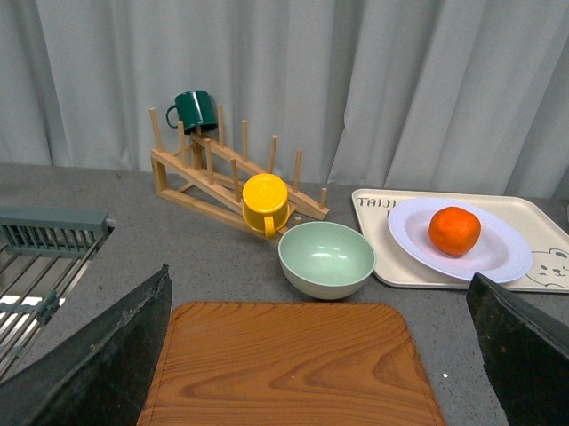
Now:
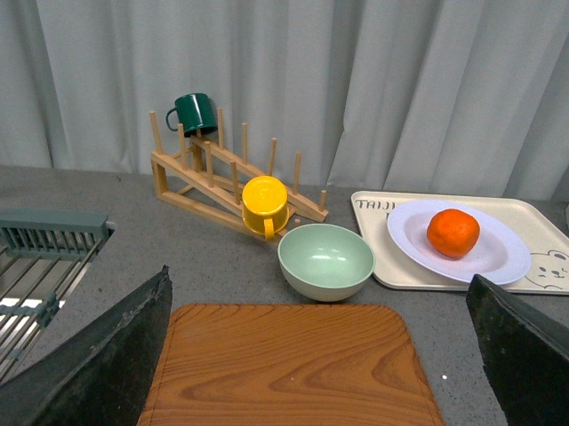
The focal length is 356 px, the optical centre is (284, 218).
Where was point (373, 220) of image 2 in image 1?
[374, 218]
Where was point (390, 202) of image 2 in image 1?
[391, 200]
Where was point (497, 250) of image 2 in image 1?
[498, 248]
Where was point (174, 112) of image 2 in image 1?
[174, 109]
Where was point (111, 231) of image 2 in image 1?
[111, 228]
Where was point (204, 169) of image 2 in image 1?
[205, 167]
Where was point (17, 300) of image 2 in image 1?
[17, 297]
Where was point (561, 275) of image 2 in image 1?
[562, 273]
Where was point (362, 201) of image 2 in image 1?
[362, 199]
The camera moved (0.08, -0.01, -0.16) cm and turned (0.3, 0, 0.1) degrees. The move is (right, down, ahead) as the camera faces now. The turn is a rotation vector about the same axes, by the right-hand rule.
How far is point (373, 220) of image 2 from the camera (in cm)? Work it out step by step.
Same point in image 1: (374, 218)
Lens distortion: small
With the camera's turn undone = (374, 218) rotated by (-0.3, 0, -0.1) degrees = (374, 220)
Disparity in x = 374 - 373 = 1 px, too small to triangulate
Depth by eye ≈ 68.4 cm
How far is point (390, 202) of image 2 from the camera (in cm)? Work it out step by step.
Same point in image 1: (391, 200)
Lens distortion: small
With the camera's turn undone = (391, 200) rotated by (-0.3, 0, -0.1) degrees = (391, 202)
Disparity in x = 391 - 390 = 1 px, too small to triangulate
Depth by eye ≈ 74.4 cm
